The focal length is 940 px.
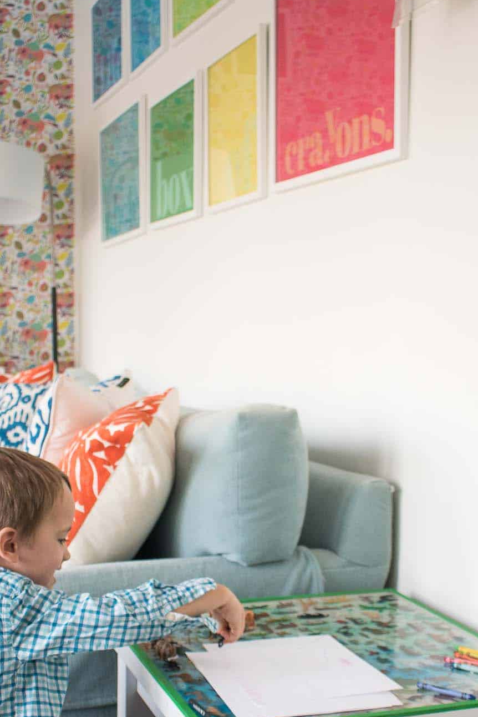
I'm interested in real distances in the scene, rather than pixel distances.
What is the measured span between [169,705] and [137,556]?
800mm

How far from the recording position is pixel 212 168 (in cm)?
281

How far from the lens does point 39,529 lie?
128 centimetres

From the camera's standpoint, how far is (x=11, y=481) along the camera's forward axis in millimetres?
1275

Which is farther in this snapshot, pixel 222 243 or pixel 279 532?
pixel 222 243

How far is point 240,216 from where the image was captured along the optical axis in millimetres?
2636

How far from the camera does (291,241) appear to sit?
7.71 ft

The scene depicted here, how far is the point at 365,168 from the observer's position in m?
2.01

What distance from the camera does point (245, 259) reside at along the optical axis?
103 inches

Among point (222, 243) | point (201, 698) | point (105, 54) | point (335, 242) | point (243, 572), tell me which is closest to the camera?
point (201, 698)

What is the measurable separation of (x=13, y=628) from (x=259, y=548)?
2.24 ft

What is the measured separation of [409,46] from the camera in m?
1.87

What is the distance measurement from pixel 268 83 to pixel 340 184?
0.46 meters

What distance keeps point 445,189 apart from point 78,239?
2.94 metres

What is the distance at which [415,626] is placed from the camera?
1.59 metres

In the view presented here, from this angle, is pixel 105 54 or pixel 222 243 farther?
pixel 105 54

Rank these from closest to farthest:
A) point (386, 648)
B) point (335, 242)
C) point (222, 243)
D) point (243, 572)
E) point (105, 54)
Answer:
point (386, 648), point (243, 572), point (335, 242), point (222, 243), point (105, 54)

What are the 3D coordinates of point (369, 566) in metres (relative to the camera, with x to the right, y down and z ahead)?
(0.27, 0.42, 1.88)

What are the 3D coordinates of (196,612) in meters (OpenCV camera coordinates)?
(-0.06, 0.37, 1.33)

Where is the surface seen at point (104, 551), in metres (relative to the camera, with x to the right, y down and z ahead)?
(-0.26, 0.38, 1.80)

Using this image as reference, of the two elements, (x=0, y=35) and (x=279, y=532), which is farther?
(x=0, y=35)

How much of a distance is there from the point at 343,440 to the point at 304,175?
2.05 feet

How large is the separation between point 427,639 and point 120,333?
2463mm
